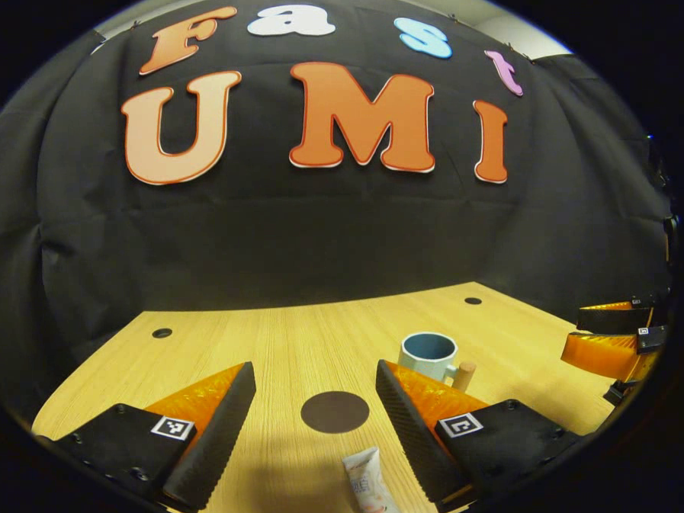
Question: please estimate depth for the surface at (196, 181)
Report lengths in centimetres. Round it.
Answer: around 41 cm

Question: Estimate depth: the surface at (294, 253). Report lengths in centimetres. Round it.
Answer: around 52 cm

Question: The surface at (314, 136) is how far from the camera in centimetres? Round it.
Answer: around 44 cm

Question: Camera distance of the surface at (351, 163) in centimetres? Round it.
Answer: around 48 cm

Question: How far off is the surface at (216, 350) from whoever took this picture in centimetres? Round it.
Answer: around 37 cm

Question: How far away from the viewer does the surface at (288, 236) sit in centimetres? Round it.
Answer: around 51 cm

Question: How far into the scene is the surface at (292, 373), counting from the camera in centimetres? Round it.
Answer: around 33 cm

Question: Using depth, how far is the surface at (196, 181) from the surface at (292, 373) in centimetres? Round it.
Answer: around 46 cm

